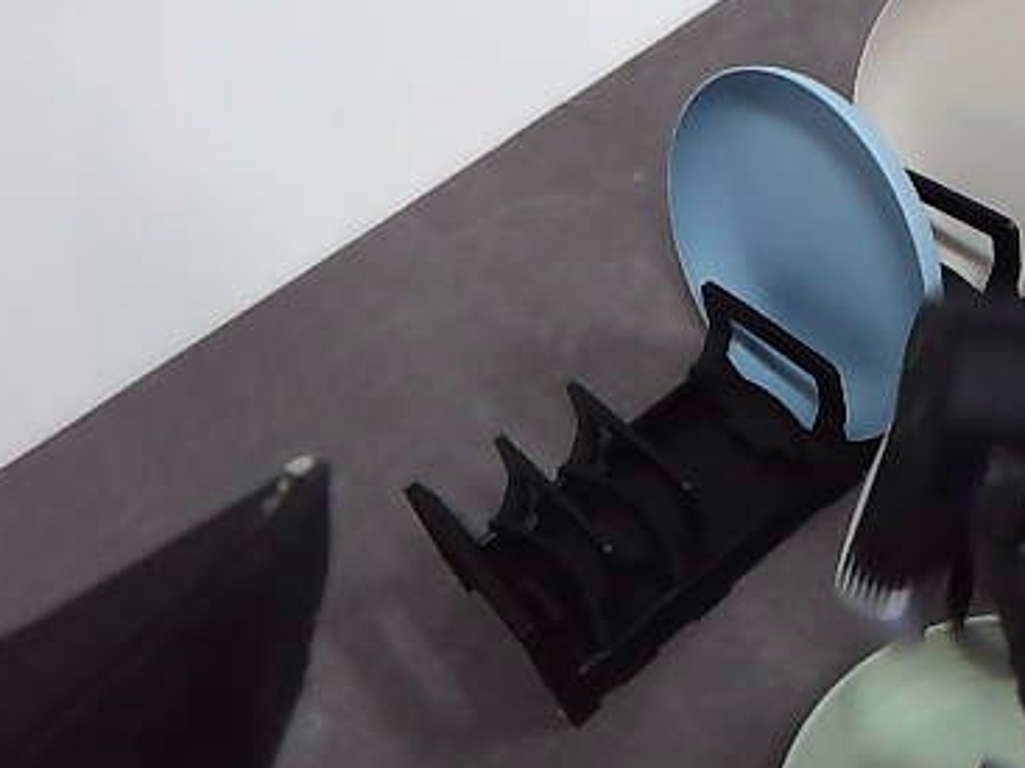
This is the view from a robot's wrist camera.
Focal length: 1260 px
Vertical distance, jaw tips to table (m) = 0.435
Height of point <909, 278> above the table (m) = 0.112
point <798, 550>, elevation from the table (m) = 0.000
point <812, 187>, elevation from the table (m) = 0.119
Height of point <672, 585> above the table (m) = 0.021
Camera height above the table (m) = 0.538
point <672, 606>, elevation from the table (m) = 0.018
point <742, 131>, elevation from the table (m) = 0.139
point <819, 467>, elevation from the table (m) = 0.020
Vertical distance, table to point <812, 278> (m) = 0.074
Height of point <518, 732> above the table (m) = 0.000
